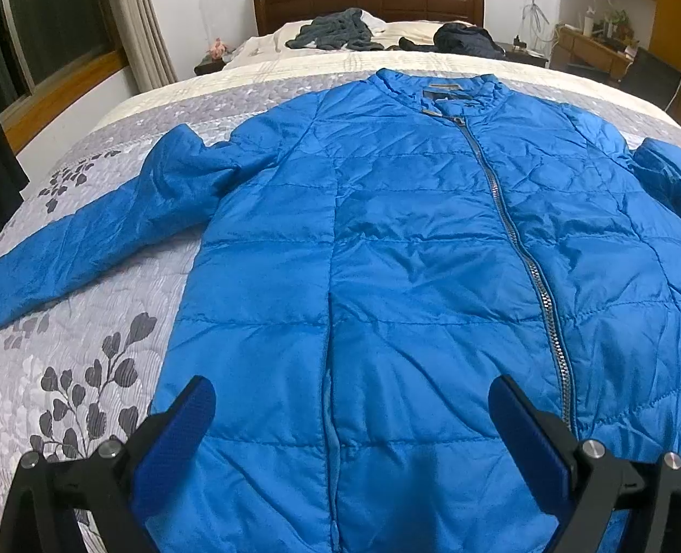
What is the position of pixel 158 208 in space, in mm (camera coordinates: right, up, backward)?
(-148, 56, -238)

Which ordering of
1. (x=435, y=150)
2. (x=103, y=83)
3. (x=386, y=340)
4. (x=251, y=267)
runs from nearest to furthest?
(x=386, y=340) → (x=251, y=267) → (x=435, y=150) → (x=103, y=83)

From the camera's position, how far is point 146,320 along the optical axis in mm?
209

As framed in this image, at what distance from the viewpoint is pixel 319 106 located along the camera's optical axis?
1.164 ft

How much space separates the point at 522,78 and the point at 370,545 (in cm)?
67.9

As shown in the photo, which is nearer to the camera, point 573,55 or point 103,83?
point 103,83

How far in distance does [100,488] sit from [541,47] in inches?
134.50

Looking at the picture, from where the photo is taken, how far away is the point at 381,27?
5.902ft

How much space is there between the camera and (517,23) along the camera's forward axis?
6.355ft

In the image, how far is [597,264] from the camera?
17.7 centimetres

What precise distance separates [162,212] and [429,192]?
21.0 cm

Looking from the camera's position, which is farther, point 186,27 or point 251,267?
point 186,27

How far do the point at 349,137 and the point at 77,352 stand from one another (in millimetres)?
312

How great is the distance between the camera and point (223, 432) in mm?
142

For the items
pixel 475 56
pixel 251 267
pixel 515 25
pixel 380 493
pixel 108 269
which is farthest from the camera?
pixel 515 25

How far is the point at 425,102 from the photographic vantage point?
358 mm

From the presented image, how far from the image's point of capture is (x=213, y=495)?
122mm

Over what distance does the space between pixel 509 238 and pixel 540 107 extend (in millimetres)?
267

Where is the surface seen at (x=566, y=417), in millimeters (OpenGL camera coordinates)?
(111, -68, -125)

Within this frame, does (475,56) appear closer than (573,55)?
Yes

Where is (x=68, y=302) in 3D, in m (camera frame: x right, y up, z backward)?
(-0.248, -0.021, -0.227)

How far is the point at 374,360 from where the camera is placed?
155 millimetres

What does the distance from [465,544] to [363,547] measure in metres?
0.044
